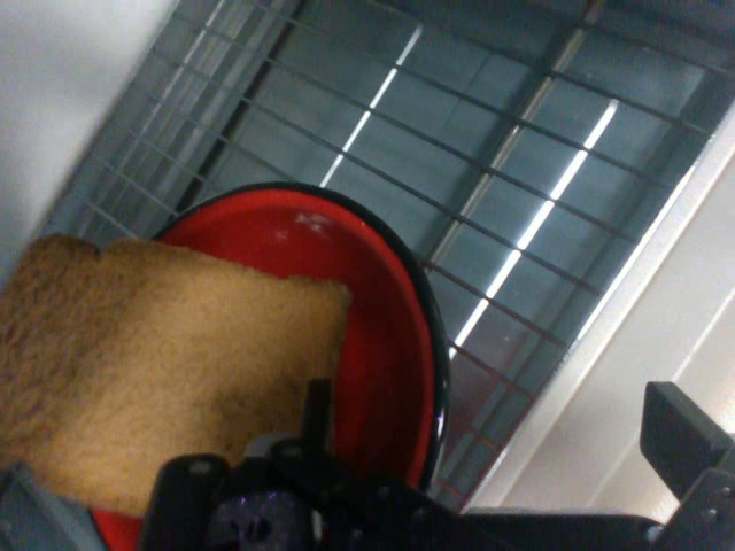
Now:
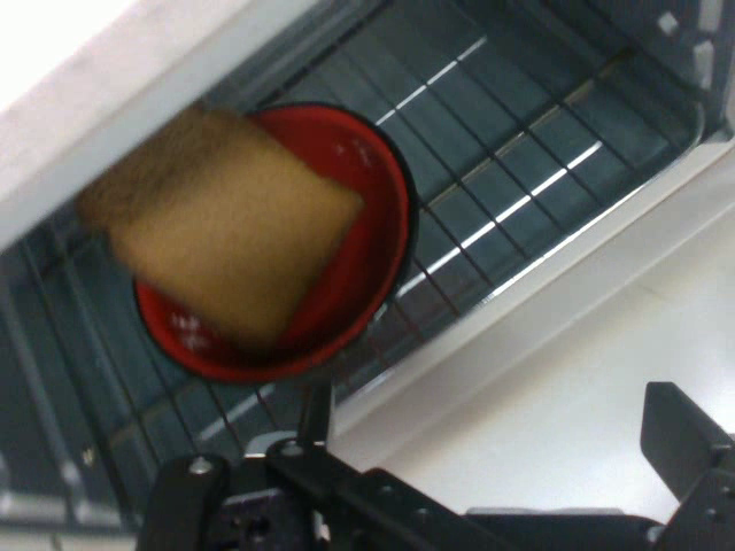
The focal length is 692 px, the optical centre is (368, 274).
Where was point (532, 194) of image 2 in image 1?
[553, 198]
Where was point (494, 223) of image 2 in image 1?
[520, 249]
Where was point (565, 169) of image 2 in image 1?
[584, 151]
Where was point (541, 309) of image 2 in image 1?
[633, 348]
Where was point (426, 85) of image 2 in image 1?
[372, 109]
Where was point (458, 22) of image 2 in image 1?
[382, 21]
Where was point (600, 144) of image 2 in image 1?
[615, 103]
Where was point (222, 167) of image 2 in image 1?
[148, 316]
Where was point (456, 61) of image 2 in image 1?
[397, 68]
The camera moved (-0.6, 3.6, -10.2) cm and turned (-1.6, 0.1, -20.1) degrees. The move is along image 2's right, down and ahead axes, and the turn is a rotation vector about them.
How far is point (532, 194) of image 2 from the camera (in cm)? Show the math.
Match in image 1: (553, 198)
Lens distortion: small
Corrected for the turn = (553, 198) rotated by (1.6, -0.1, 20.1) degrees = (570, 247)
Parallax in y = 247 - 194 = 53 px
Pixels from centre = 247 - 274 = -27 px
Depth = (focal length * move down - pixels from centre * move ahead) / parallax = (692 * 3.6 - (-27) * (-10.2)) / 53 = (2491.2 - 275.4) / 53 = 2215.8 / 53 = 41.8 cm
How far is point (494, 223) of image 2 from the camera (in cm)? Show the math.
Match in image 1: (520, 249)
Lens distortion: small
Corrected for the turn = (520, 249) rotated by (1.6, -0.1, 20.1) degrees = (521, 284)
Parallax in y = 284 - 223 = 61 px
Pixels from centre = 284 - 274 = 10 px
Depth = (focal length * move down - pixels from centre * move ahead) / parallax = (692 * 3.6 - 10 * (-10.2)) / 61 = (2491.2 - (-102)) / 61 = 2593.2 / 61 = 42.5 cm
